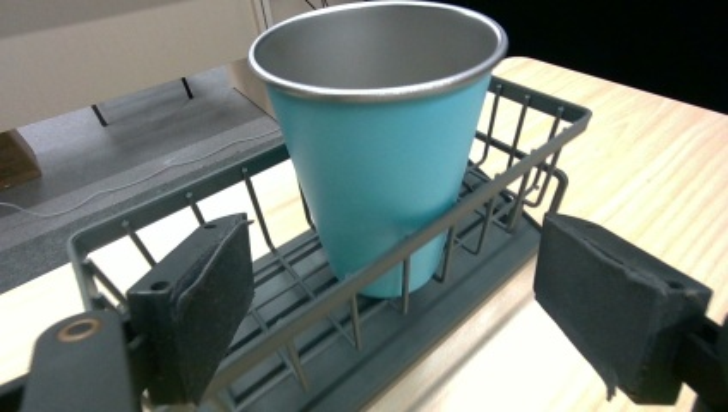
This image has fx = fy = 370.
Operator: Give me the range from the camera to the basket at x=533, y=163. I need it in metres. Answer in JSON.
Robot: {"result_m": 0.17}
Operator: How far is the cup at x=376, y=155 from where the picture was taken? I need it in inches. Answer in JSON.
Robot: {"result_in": 4}
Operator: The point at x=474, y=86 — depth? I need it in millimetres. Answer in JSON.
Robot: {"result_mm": 107}
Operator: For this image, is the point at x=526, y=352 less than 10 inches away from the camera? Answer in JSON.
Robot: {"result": true}
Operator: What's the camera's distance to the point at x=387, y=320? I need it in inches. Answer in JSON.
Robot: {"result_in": 8}
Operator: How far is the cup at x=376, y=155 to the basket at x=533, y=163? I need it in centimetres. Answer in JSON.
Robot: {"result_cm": 9}
